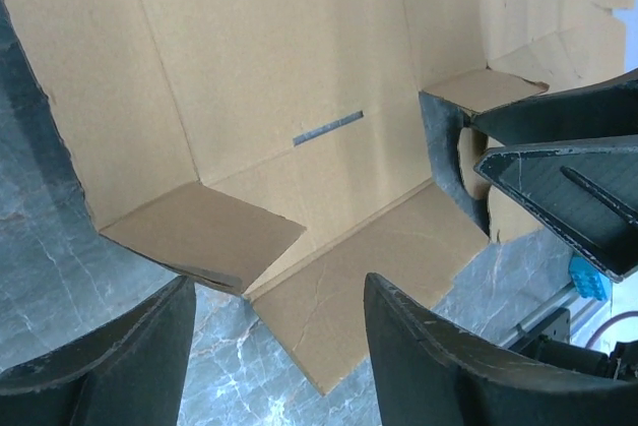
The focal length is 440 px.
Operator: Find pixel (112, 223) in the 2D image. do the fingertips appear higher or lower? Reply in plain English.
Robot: In the 2D image, the fingertips appear lower than pixel (112, 223).
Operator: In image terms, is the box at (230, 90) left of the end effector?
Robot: yes
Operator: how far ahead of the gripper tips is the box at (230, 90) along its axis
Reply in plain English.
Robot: Projected onto the approach axis, the distance from the fingertips to the box at (230, 90) comes to 103 mm.
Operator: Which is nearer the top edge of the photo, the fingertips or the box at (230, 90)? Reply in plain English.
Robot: The box at (230, 90) is closer to the top edge than the fingertips.
